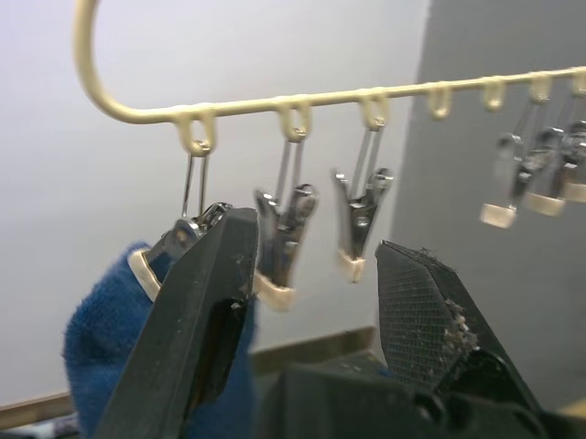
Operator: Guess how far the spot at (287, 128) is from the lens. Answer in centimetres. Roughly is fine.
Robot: About 21 cm
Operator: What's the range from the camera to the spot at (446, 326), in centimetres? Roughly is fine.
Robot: About 7 cm
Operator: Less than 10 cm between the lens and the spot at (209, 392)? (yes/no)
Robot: Yes
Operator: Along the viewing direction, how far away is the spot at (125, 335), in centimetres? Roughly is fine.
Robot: About 14 cm
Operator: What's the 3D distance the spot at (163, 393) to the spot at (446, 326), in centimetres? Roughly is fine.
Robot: About 5 cm
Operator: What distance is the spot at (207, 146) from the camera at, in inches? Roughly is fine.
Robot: About 8 in
